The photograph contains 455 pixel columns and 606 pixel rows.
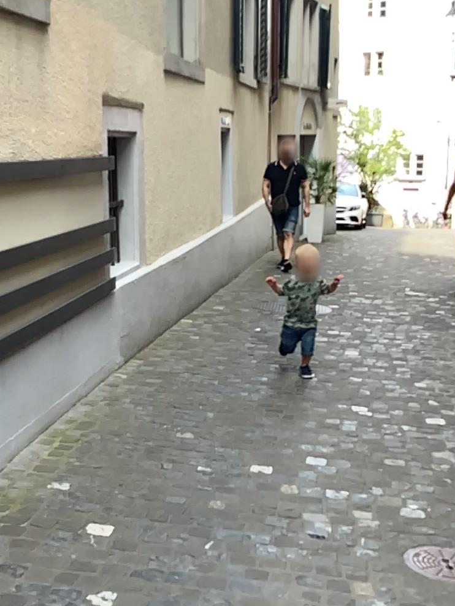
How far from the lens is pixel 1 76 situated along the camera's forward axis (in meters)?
4.07

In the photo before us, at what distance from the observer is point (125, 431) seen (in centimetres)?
475

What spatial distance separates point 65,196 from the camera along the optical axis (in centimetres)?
492

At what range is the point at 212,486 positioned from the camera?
160 inches

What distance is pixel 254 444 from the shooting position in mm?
4669

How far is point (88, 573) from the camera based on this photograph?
314 centimetres

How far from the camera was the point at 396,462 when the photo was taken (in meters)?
4.50

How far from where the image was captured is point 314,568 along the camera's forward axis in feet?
10.9
